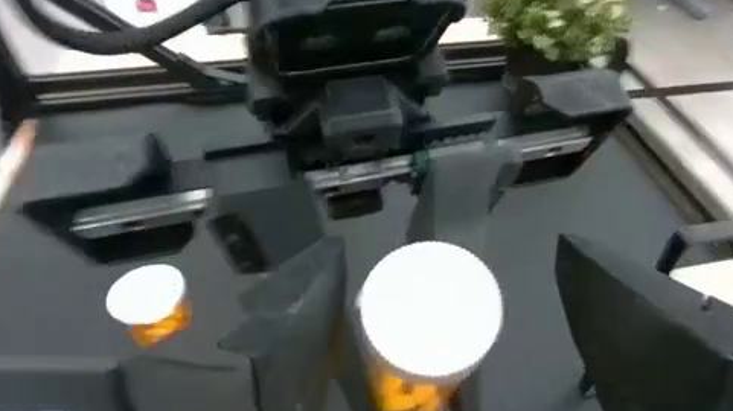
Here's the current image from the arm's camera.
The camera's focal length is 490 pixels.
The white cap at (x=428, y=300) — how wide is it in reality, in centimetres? approximately 2.6 centimetres
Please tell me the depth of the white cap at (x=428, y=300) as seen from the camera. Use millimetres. approximately 93 millimetres
